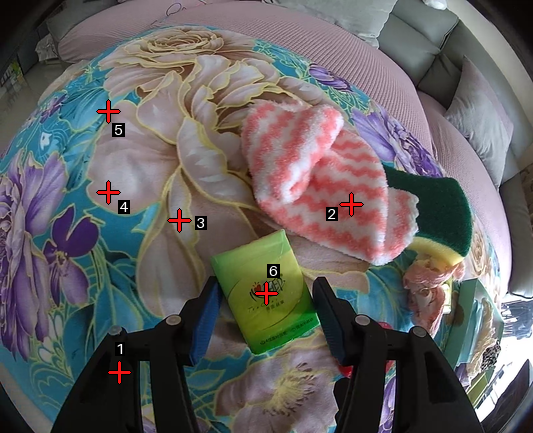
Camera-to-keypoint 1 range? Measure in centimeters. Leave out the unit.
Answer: 4.3
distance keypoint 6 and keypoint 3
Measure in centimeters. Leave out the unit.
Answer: 7.4
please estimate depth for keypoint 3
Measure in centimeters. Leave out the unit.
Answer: 12.8
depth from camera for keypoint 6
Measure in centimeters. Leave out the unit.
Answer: 10.7
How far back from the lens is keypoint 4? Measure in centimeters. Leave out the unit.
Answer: 11.5
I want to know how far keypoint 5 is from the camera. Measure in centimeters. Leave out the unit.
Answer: 12.4
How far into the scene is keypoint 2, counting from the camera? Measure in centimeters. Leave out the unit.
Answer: 12.0
